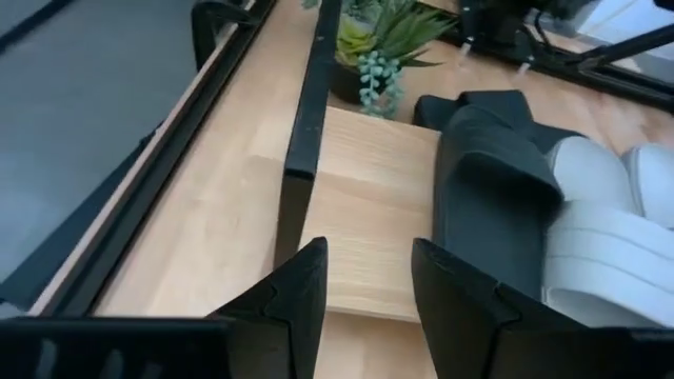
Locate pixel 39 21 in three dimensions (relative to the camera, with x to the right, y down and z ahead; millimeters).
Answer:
(-1458, -831, 1639)

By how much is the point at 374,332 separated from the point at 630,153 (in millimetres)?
326

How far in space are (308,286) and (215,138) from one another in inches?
11.97

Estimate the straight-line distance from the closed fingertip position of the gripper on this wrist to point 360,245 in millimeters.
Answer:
162

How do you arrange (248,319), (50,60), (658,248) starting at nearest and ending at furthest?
(248,319)
(658,248)
(50,60)

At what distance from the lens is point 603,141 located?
50.9 centimetres

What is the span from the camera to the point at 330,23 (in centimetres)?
17.0

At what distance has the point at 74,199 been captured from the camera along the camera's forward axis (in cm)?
116.9

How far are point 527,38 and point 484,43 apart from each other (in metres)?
0.087

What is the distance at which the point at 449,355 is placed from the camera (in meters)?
0.078

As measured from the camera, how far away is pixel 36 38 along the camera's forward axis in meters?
1.568

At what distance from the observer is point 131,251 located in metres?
0.259

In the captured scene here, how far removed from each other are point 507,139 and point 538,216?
0.224 feet

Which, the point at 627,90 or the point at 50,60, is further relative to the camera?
the point at 50,60

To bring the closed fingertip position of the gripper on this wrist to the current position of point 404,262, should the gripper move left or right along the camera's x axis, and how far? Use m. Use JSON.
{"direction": "right", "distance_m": 0.041}

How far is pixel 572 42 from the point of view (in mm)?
658

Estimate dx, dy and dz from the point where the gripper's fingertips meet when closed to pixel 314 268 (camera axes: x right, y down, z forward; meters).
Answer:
(-0.016, -0.001, -0.030)

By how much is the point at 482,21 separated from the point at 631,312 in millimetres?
509

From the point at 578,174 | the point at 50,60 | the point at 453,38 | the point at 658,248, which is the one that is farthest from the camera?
the point at 50,60

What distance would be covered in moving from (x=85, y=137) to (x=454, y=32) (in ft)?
4.616

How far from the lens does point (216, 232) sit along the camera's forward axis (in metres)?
0.286

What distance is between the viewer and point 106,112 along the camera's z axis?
1416 mm

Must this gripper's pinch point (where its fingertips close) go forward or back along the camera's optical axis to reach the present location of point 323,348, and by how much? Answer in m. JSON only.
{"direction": "forward", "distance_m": 0.145}

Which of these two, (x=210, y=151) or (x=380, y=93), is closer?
(x=210, y=151)

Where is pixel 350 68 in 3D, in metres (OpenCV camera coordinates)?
(0.011, -0.137, 0.376)

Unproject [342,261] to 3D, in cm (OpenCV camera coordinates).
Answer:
(0.2, 5.2, 25.8)
